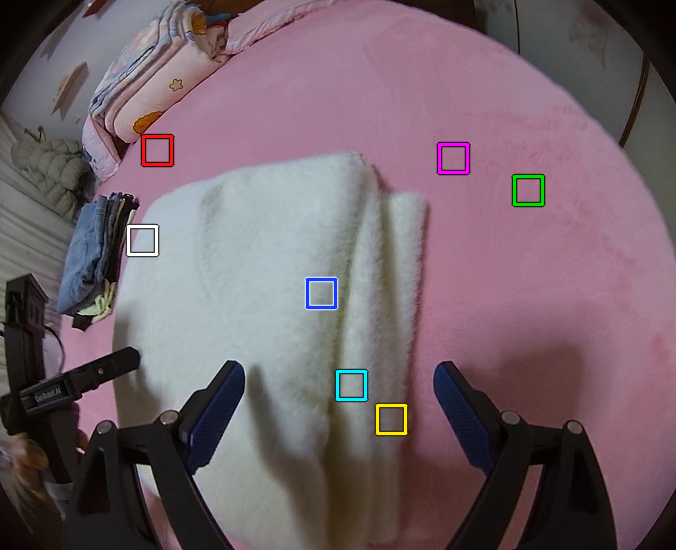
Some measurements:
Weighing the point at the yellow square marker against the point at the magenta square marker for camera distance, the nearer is the point at the yellow square marker.
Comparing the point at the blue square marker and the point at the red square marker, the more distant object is the point at the red square marker.
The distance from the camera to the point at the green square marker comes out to 14.1 centimeters.
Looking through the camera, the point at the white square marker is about 22.4 centimeters away.
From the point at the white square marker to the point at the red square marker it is 58.1 centimeters.
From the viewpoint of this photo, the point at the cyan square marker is 11.9 centimeters away.
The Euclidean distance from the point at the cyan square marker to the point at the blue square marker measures 5.0 centimeters.
